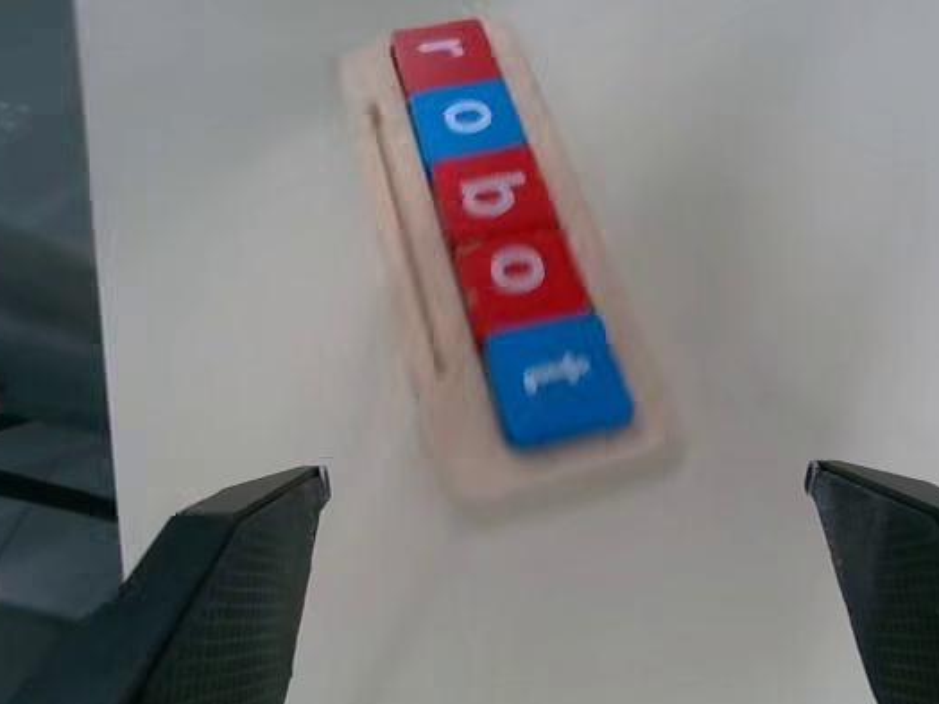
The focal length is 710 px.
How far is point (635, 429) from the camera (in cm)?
18.6
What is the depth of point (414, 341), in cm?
19.8
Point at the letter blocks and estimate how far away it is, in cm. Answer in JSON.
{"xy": [500, 228], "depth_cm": 20.4}
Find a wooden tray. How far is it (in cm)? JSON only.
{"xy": [447, 412], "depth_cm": 18.8}
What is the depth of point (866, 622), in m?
0.089
